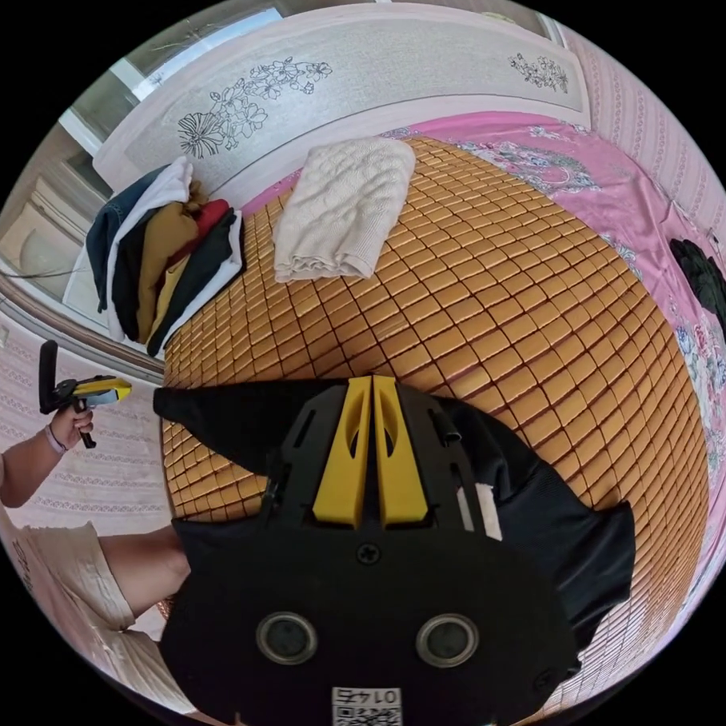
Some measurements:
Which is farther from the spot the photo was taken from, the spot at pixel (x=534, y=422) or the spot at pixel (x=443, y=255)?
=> the spot at pixel (x=443, y=255)
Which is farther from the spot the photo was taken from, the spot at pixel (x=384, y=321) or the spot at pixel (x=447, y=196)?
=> the spot at pixel (x=447, y=196)
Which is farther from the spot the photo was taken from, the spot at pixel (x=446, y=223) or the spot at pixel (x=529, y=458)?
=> the spot at pixel (x=446, y=223)
